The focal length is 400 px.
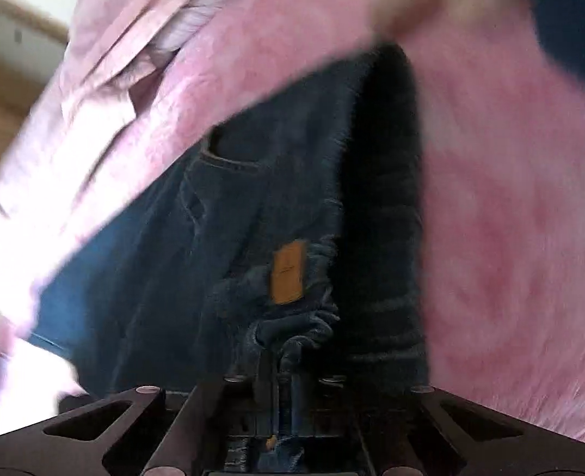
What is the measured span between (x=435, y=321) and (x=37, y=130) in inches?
30.18

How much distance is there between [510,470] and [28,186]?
35.59 inches

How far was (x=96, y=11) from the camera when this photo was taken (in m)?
0.533

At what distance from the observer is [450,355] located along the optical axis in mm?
149

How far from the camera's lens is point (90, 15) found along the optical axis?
0.537 meters

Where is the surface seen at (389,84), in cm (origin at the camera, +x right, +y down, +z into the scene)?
(5.2, -8.2, 20.1)

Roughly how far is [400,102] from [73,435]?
0.661ft

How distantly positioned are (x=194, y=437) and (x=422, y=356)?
4.22 inches

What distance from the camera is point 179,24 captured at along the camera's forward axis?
56.3cm

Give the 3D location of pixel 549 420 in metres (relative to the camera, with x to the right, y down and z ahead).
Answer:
(0.092, 0.062, 0.112)

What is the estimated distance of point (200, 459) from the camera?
0.202 ft

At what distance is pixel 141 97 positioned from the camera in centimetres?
60.5

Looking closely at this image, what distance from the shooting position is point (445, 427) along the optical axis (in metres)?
0.069

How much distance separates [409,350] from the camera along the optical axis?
14.8 centimetres

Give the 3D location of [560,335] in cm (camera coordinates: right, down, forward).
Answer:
(9.9, 3.4, 12.2)

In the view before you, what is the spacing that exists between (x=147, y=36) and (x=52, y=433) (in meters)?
0.662

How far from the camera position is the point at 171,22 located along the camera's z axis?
0.567 meters
